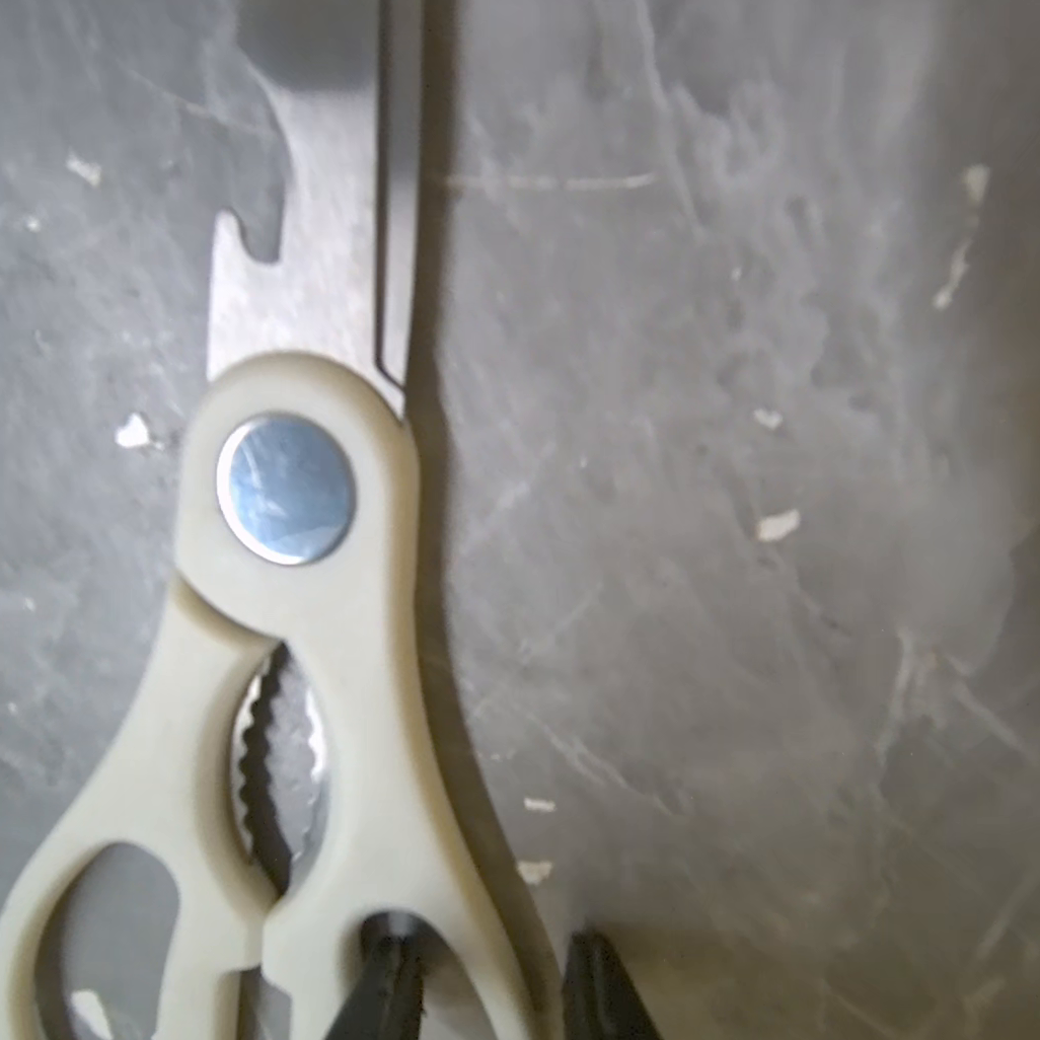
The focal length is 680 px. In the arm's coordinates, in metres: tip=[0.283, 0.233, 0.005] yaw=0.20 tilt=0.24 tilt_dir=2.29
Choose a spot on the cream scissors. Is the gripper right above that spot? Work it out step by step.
Cream scissors: pixel (298, 699)
Where the gripper would land: (482, 974)
Offset right in the image ≈ -0.026 m
Offset up in the image ≈ 0.035 m
Image right, in the arm's axes = (cos(yaw), sin(yaw)) = (cos(0.20), sin(0.20)) = (0.980, 0.199)
Image up, in the arm's axes = (-sin(yaw), cos(yaw)) = (-0.199, 0.980)
Move = offset right · image right + offset up · image up = -0.026 · (0.980, 0.199) + 0.035 · (-0.199, 0.980) = (-0.032, 0.029) m
Target = tip + move = (0.283, 0.233) + (-0.032, 0.029) = (0.251, 0.262) m
Distance to move = √((-0.032)² + 0.029²) = 0.043 m
Lined up (within 0.02 m)? 0.043 ≥ 0.02, so no
